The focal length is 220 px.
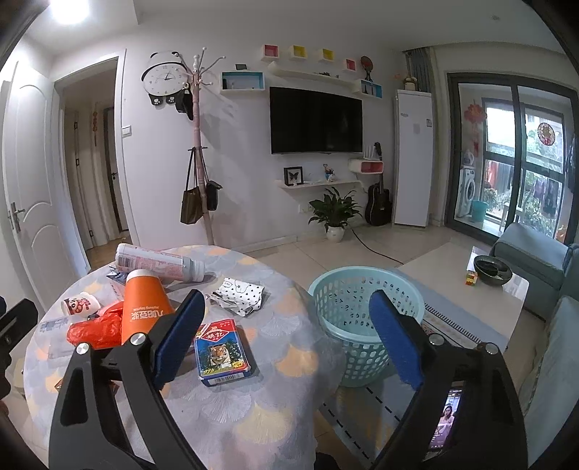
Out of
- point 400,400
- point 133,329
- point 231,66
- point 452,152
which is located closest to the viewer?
point 133,329

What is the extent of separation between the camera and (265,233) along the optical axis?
7.113 feet

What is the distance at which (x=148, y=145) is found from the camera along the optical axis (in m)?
1.430

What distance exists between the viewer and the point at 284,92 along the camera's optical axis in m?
1.700

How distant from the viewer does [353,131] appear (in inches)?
83.91

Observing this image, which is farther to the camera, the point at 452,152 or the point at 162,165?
the point at 452,152

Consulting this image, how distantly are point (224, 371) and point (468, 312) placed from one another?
0.930m

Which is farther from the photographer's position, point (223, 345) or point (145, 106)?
point (145, 106)

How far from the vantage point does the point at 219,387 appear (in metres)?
0.204

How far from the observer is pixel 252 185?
195.3 centimetres

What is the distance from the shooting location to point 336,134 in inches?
81.29

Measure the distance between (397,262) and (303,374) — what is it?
73.55 inches

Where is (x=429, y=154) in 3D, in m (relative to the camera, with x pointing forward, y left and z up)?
(2.137, -1.654, 0.954)

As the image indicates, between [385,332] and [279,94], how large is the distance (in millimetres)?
2061

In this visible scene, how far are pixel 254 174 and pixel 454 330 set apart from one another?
6.044 ft

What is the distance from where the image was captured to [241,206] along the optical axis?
6.478 ft

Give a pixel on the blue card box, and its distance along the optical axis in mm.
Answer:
(223,356), 231 mm

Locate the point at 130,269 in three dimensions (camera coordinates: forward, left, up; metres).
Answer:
(0.319, 0.281, -0.061)

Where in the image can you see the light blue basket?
(366, 322)
